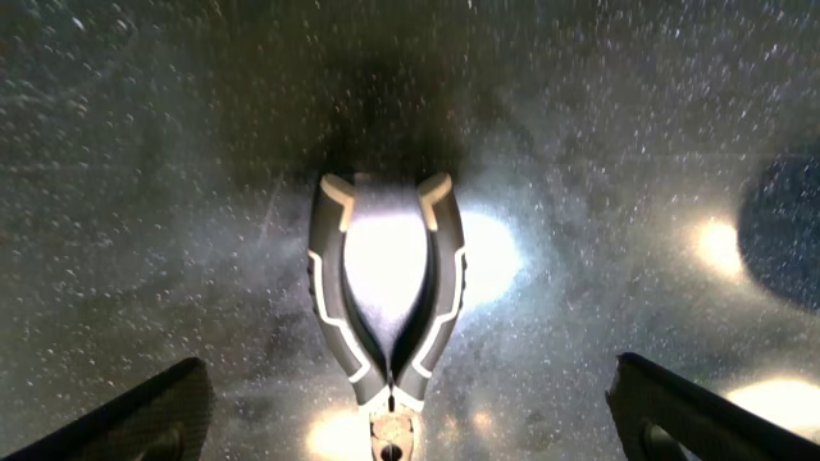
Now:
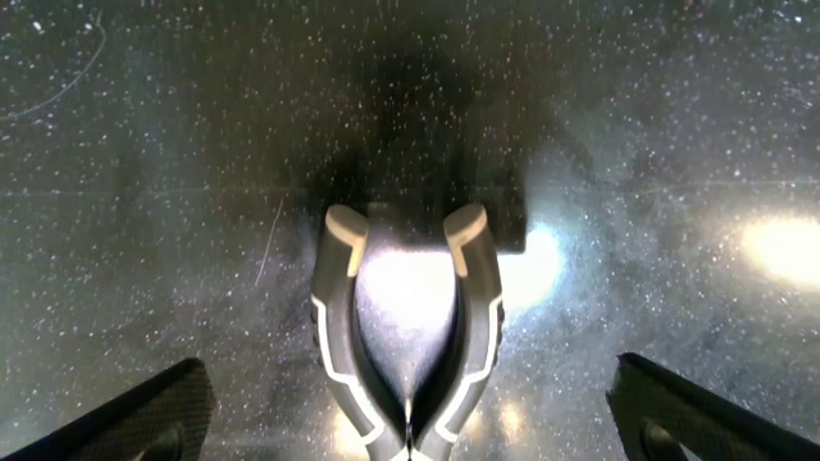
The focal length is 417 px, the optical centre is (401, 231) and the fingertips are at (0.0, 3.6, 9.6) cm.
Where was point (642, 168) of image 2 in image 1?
[572, 145]
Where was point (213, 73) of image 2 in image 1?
[227, 65]
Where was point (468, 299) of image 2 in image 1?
[438, 249]
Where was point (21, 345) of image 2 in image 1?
[40, 306]
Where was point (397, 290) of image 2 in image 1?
[377, 250]
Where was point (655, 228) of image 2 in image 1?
[584, 194]
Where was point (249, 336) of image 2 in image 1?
[251, 293]
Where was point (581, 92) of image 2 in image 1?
[522, 84]
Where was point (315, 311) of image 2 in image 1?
[312, 264]
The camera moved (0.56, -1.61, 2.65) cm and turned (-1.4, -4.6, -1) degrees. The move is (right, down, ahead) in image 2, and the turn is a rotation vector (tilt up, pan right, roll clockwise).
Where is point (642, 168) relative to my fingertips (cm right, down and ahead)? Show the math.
Match in image 1: (572, 145)
Lens distortion: small
Corrected for the turn = (572, 145) rotated by (1.4, 4.6, 1) degrees = (615, 134)
Disparity in y = 134 - 168 = -34 px
Pixels from centre = 134 - 231 = -97 px
Depth = (focal length × move down - pixels from centre × move ahead) / disparity = (417 × (-1.61) - (-97) × 2.65) / (-34) = (-671.37 - (-257.05)) / (-34) = -414.32 / (-34) = 12.2 cm
Right of the camera = (x - centre x) × depth / focal length = (642 - 401) × 12.2 / 417 = 7.1 cm
Down from the camera = (y - centre y) × depth / focal length = (168 - 231) × 12.2 / 417 = -1.8 cm
Offset = (right, down, depth) - fingertips = (7.1, -1.8, 12.2) - (0.0, 3.6, 9.6) = (7.1, -5.4, 2.6) cm
Is that point where the fingertips would close? no
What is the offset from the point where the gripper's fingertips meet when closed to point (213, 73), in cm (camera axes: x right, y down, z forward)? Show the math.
Match in image 1: (227, 65)
Lens distortion: small
Corrected for the turn = (227, 65) rotated by (1.4, 4.6, 1) degrees = (267, 55)
Disparity in x = 267 - 213 = 54 px
Pixels from centre = 267 - 401 = -134 px
Depth = (focal length × move right - pixels from centre × move ahead) / disparity = (417 × 0.56 - (-134) × 2.65) / 54 = (233.52 - (-355.1)) / 54 = 588.62 / 54 = 10.9 cm
Right of the camera = (x - centre x) × depth / focal length = (213 - 401) × 10.9 / 417 = -4.9 cm
Down from the camera = (y - centre y) × depth / focal length = (73 - 231) × 10.9 / 417 = -4.1 cm
Offset = (right, down, depth) - fingertips = (-4.9, -4.1, 10.9) - (0.0, 3.6, 9.6) = (-4.9, -7.7, 1.3) cm
Is that point where the fingertips would close? no
